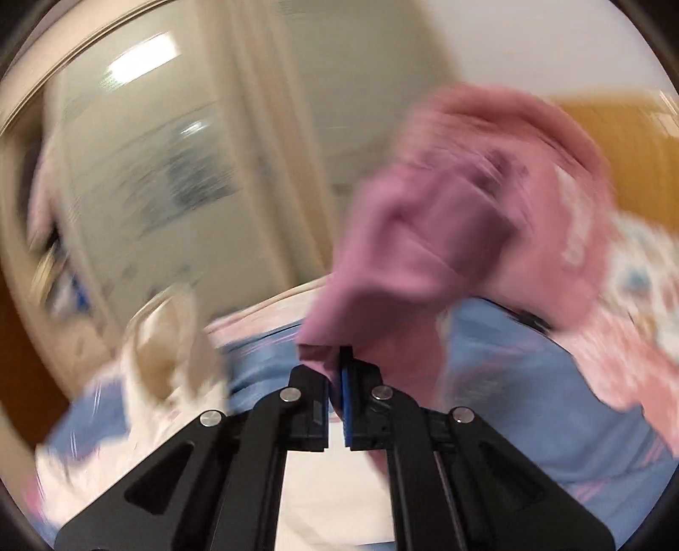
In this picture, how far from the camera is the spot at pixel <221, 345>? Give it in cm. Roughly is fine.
The depth is 66 centimetres.

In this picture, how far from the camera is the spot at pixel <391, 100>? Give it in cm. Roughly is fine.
The depth is 84 centimetres.

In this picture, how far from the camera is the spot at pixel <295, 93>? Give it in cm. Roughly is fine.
The depth is 75 centimetres.

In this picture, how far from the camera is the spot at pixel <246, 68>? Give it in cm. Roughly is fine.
The depth is 69 centimetres.

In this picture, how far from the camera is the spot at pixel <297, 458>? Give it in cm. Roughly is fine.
The depth is 28 centimetres.

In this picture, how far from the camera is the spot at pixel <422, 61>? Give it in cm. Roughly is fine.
The depth is 82 centimetres.

